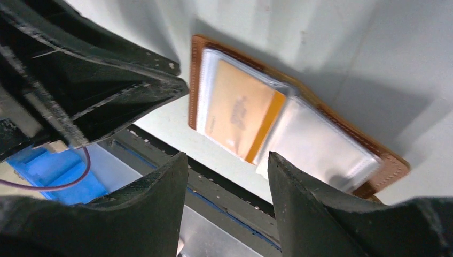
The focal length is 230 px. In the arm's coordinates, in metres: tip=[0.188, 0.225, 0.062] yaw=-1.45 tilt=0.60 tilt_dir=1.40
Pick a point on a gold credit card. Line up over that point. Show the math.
Gold credit card: at (247, 103)
Spot straight below the gripper: (257, 122)
Error right in the picture ≈ -0.009 m
Error up in the picture ≈ 0.014 m
Picture right, in the arm's axes = (cos(yaw), sin(yaw)) = (cos(-1.45), sin(-1.45)) = (0.121, -0.993)
Picture up, in the arm's axes = (-sin(yaw), cos(yaw)) = (0.993, 0.121)
Move = error right × picture right + error up × picture up = -0.009 × (0.121, -0.993) + 0.014 × (0.993, 0.121) = (0.013, 0.011) m
Target = tip + move = (0.188, 0.225) + (0.013, 0.011) = (0.201, 0.236) m
Distance to move = √(0.013² + 0.011²) = 0.017 m
Lined up to begin with (within 0.02 m)? 0.017 < 0.02, so yes
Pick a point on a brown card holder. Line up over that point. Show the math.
Brown card holder: at (395, 168)
Spot straight below the gripper: (257, 122)
Error right in the picture ≈ 0.087 m
Error up in the picture ≈ 0.019 m (as if seen from straight overhead; perspective puts the point's pixel below the landing spot)
Picture right, in the arm's axes = (cos(yaw), sin(yaw)) = (cos(-1.45), sin(-1.45)) = (0.121, -0.993)
Picture up, in the arm's axes = (-sin(yaw), cos(yaw)) = (0.993, 0.121)
Move = error right × picture right + error up × picture up = 0.087 × (0.121, -0.993) + 0.019 × (0.993, 0.121) = (0.029, -0.084) m
Target = tip + move = (0.188, 0.225) + (0.029, -0.084) = (0.217, 0.141) m
Distance to move = √(0.029² + (-0.084)²) = 0.089 m
Lined up to begin with (within 0.02 m)? 0.089 ≥ 0.02, so no
